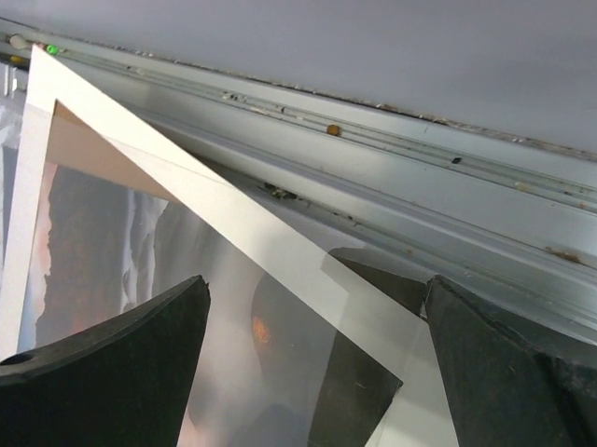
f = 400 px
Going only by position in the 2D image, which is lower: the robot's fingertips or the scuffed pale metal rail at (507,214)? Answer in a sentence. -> The robot's fingertips are lower in the 2D image.
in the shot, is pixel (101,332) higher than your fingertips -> No.
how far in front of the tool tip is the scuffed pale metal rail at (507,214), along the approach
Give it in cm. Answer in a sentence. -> The forward offset of the scuffed pale metal rail at (507,214) from the gripper's fingertips along the gripper's pointing direction is 3.4 centimeters.
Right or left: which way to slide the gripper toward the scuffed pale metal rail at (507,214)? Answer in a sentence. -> From the hand's current position, the scuffed pale metal rail at (507,214) is to the right.
